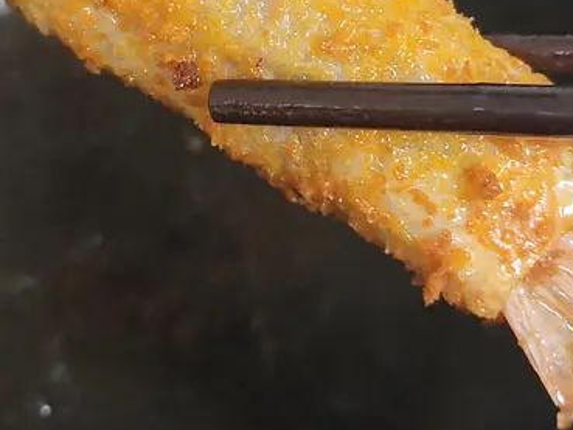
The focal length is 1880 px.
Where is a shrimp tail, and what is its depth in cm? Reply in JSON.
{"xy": [572, 325], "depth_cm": 24.7}
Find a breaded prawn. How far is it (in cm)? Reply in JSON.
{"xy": [249, 13], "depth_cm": 25.3}
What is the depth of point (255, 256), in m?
0.285
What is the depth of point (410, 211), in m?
0.243
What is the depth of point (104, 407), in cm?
27.6
